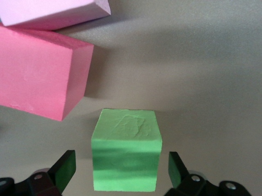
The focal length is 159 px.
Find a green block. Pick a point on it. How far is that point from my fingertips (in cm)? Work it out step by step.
Where the fingertips would meet: pixel (122, 159), depth ≈ 16.4 cm
Green block: pixel (126, 151), depth ≈ 13.3 cm
Ahead = object depth - fingertip depth = 13.3 - 16.4 = -3.1 cm
Right of the fingertips ≈ 0.5 cm
Down from the fingertips ≈ -1.9 cm
Total distance = sqrt(ahead^2 + right^2 + down^2) = sqrt((-3.1)^2 + 0.5^2 + (-1.9)^2) = 3.7 cm
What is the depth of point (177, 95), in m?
0.18
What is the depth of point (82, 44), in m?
0.14
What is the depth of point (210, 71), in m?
0.17
